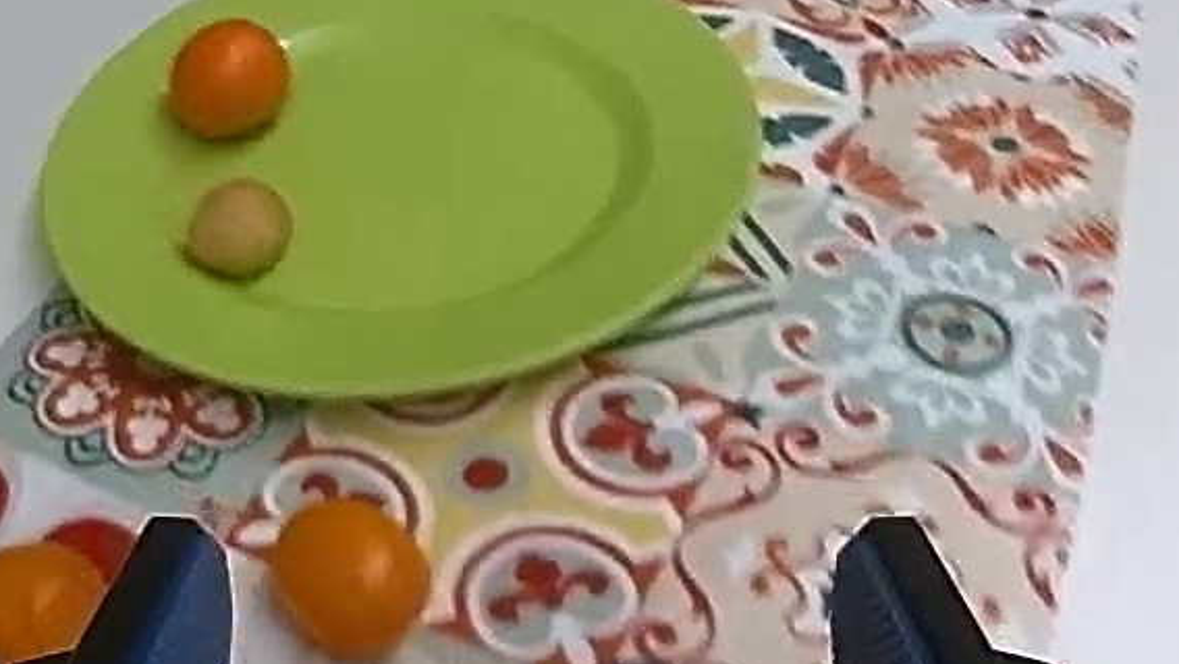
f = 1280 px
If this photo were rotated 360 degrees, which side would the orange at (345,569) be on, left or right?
left
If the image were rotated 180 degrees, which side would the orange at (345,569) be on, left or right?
right
